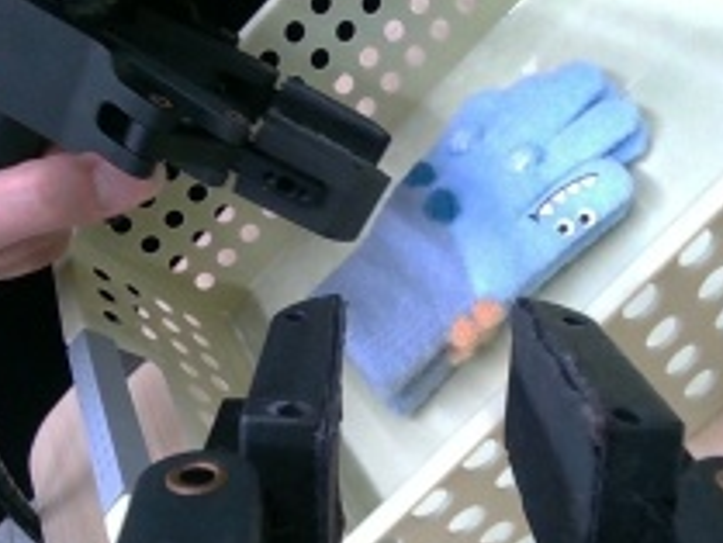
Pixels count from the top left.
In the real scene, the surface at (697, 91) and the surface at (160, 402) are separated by 25.9 cm, point to point.
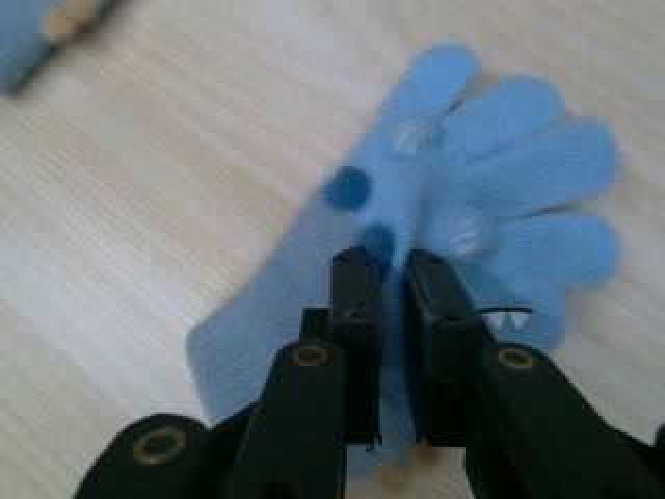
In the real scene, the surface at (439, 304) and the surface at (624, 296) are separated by 8.4 cm, point to point.
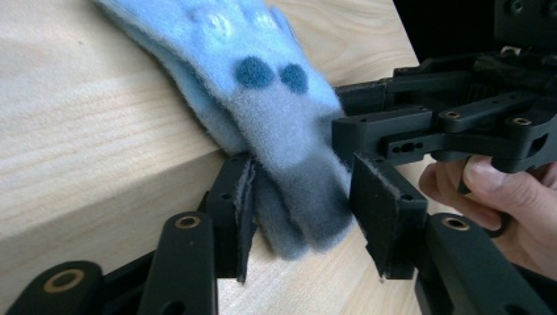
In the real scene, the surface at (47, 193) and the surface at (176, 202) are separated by 3.3 cm, point to point.
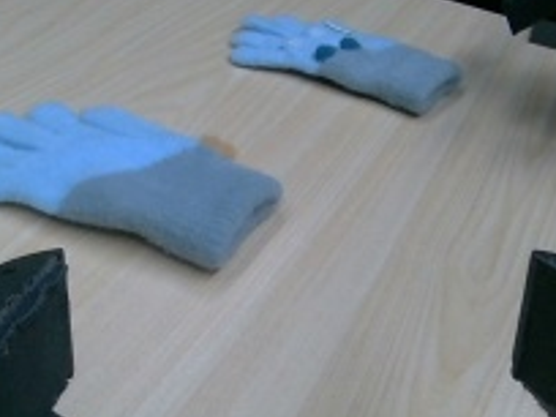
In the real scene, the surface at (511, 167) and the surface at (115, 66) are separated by 21.4 cm, point to point.
